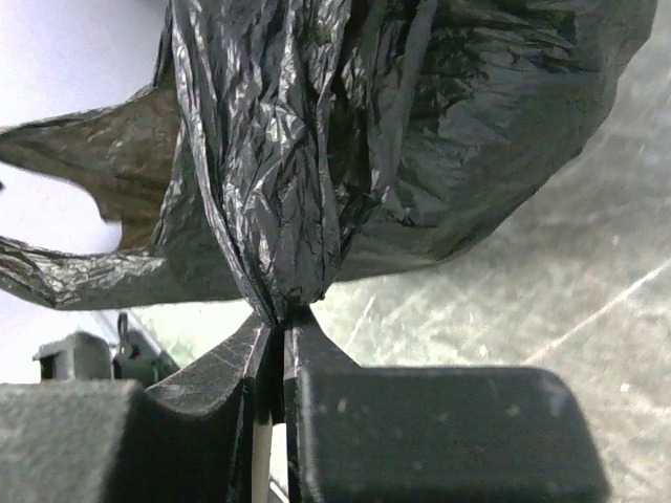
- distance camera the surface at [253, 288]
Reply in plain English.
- Its depth is about 12.3 centimetres.
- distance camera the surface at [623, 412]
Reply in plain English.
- Its depth is about 32.7 centimetres.
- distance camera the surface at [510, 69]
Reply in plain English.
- Its depth is about 19.0 centimetres.
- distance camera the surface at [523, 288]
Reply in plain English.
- Its depth is about 38.6 centimetres.
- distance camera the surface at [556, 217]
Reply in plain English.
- Its depth is about 38.8 centimetres.
